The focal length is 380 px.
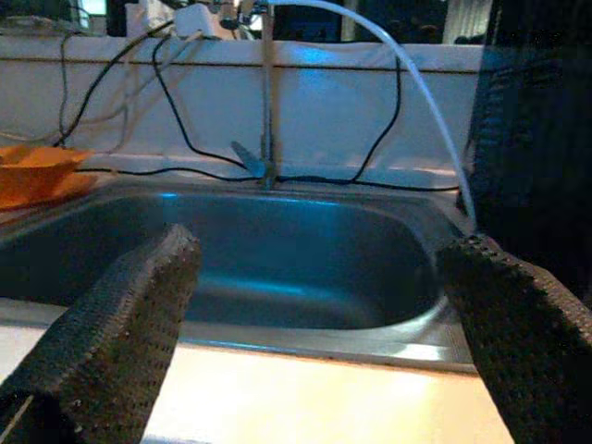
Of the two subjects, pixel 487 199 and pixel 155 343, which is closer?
pixel 155 343

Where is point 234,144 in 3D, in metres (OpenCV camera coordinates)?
(-0.097, -0.115, 0.600)

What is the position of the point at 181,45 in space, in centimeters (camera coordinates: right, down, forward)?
(-17.7, -26.7, 58.3)

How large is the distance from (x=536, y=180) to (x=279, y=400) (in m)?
0.293

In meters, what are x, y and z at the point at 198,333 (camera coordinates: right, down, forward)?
(-0.060, 0.074, 0.232)

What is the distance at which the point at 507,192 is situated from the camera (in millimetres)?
379

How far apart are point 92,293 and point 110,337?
0.012m

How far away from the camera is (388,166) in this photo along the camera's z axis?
0.621 meters

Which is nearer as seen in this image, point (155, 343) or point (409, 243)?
point (155, 343)

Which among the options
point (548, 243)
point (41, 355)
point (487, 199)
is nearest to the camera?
point (41, 355)

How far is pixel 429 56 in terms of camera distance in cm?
54.6

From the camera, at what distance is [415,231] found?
1.487ft

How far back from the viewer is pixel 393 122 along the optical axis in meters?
0.591

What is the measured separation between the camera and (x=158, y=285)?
7.5 centimetres

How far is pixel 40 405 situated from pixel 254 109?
23.34 inches

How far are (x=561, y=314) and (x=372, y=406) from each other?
14.3cm

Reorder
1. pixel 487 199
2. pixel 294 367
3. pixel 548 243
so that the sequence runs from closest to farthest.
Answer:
pixel 294 367
pixel 548 243
pixel 487 199

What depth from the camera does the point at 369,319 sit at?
52.5 cm

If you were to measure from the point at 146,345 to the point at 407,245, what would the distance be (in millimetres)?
417

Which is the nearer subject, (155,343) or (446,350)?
(155,343)

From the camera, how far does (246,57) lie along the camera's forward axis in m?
0.579

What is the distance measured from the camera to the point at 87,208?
0.517m

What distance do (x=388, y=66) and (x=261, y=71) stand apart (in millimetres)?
195
